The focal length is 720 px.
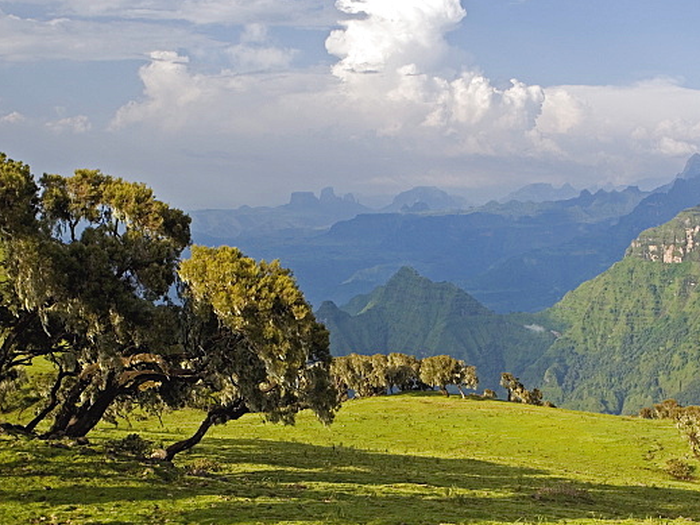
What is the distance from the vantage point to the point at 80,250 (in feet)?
117

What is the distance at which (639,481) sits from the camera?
5570 centimetres

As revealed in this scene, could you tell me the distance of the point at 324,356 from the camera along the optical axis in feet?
131

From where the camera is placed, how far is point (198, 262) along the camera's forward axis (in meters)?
36.9

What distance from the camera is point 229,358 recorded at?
3793cm

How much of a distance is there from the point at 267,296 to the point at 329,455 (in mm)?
22748

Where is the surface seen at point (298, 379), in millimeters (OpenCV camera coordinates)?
(-2642, 6231, 37788)

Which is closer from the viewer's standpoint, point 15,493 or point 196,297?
point 15,493

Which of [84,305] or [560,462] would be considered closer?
[84,305]

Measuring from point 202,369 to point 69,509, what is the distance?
12.0 m

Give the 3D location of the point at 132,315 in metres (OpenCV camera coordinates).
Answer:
(-10.48, 2.65, 35.87)

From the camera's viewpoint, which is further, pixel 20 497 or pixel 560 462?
pixel 560 462

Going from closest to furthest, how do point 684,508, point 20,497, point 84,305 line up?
1. point 20,497
2. point 84,305
3. point 684,508

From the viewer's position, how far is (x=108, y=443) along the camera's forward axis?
145ft

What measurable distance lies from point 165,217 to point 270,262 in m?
6.29

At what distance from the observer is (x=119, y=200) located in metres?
37.3

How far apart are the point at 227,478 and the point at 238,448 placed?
1690cm

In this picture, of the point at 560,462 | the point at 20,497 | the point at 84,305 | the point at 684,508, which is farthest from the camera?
the point at 560,462

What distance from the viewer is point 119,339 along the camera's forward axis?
36.1 meters

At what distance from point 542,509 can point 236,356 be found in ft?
58.4

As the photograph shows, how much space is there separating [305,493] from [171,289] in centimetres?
1288

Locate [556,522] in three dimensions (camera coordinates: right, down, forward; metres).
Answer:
(9.56, 12.10, 32.01)

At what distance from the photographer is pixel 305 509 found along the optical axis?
3163 cm
